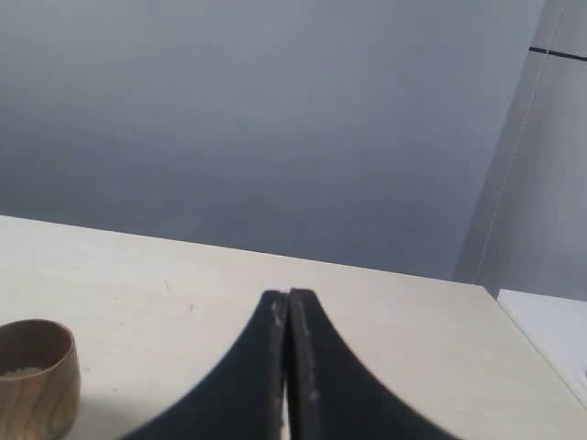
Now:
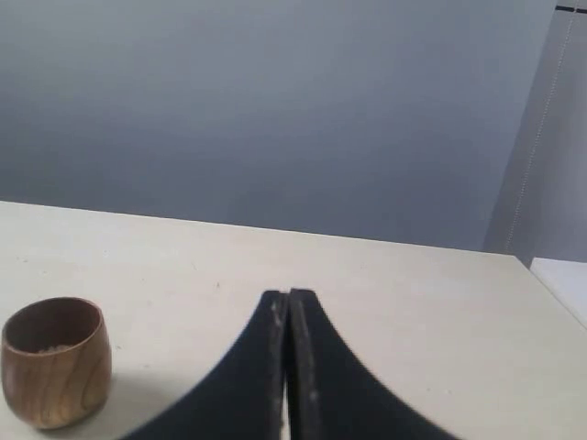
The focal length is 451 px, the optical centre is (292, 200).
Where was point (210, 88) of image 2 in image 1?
[193, 108]
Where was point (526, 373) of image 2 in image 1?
[492, 405]
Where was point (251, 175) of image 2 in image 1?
[230, 195]
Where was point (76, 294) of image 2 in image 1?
[46, 316]
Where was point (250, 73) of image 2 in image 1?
[234, 96]
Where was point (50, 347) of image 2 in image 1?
[18, 370]
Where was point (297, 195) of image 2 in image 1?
[275, 217]
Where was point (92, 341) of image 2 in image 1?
[63, 365]
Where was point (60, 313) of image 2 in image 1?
[31, 334]
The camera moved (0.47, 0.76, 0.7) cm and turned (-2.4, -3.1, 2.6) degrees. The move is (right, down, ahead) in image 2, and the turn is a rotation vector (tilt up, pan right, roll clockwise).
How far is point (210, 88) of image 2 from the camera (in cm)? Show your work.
Match in image 1: (193, 108)
Lens distortion: small
With the camera's turn undone = (193, 108) rotated by (2.4, 3.1, -2.6) degrees = (213, 93)
Parallax in y = 93 − 88 = 5 px, too small to triangulate
Depth by eye ≈ 87.0 cm
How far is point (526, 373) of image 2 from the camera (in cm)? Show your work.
Match in image 1: (492, 405)
Lens distortion: small
With the camera's turn undone = (492, 405) rotated by (2.4, 3.1, -2.6) degrees = (527, 378)
Parallax in y = 378 − 373 = 5 px, too small to triangulate
Depth by eye ≈ 46.0 cm
